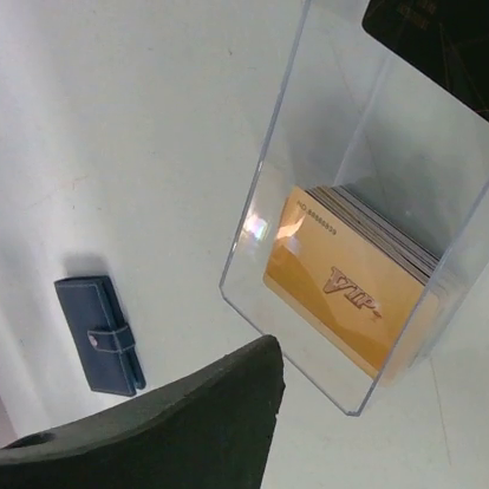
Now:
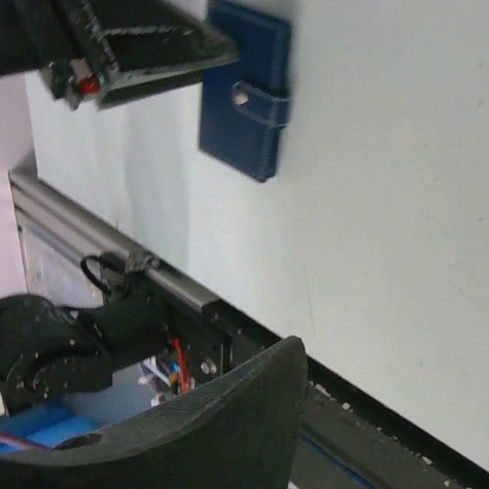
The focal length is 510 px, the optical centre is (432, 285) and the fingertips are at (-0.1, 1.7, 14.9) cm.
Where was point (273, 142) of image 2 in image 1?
[129, 362]
